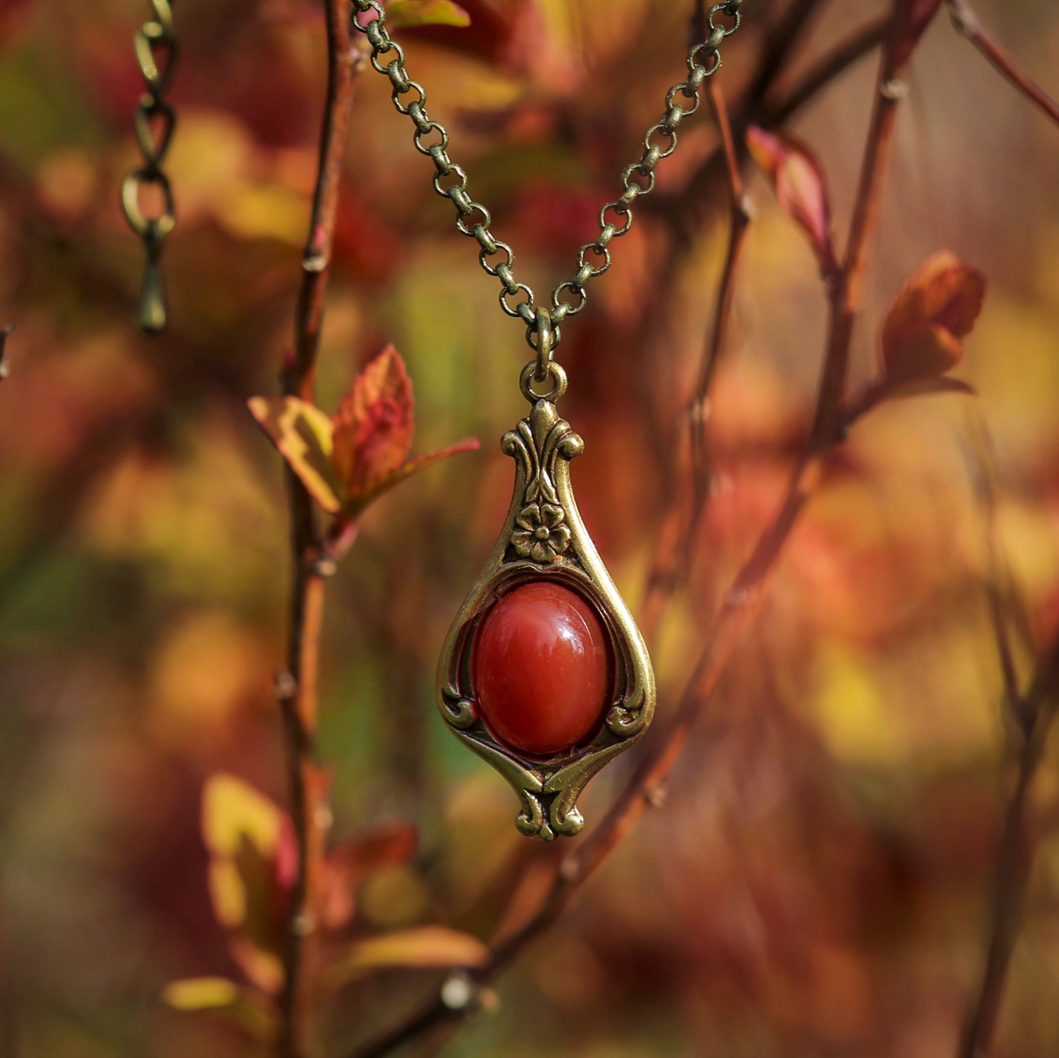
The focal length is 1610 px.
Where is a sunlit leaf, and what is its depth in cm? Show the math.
Location: (249, 874)
Edges: (232, 777), (268, 991)
Size in the image = sqrt((268 - 232)^2 + (991 - 777)^2) = 217 px
True size: about 2.0 cm
Depth = focal length * true size / size in the image = 1610 * 2.0 / 217 = 14.8 cm
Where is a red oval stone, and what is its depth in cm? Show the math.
Location: (543, 670)
Edges: (541, 581), (543, 754)
Size in the image = sqrt((543 - 541)^2 + (754 - 581)^2) = 173 px
True size: about 1.4 cm
Depth = focal length * true size / size in the image = 1610 * 1.4 / 173 = 13.0 cm
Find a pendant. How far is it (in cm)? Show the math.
Location: (544, 637)
Edges: (540, 328), (548, 840)
Size in the image = sqrt((548 - 540)^2 + (840 - 328)^2) = 512 px
True size: about 4.1 cm
Depth = focal length * true size / size in the image = 1610 * 4.1 / 512 = 12.9 cm
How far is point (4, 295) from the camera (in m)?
0.190
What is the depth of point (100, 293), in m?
0.186
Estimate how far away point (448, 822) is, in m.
0.190
